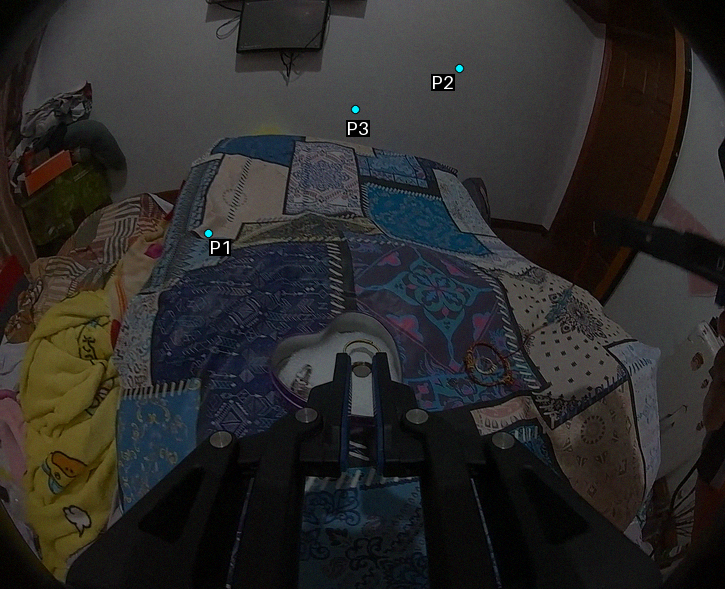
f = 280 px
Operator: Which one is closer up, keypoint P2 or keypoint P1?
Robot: Keypoint P1.
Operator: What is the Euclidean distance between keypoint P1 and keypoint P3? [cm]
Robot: 115.1 centimetres.
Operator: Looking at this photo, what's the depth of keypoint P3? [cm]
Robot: 118.3 centimetres.
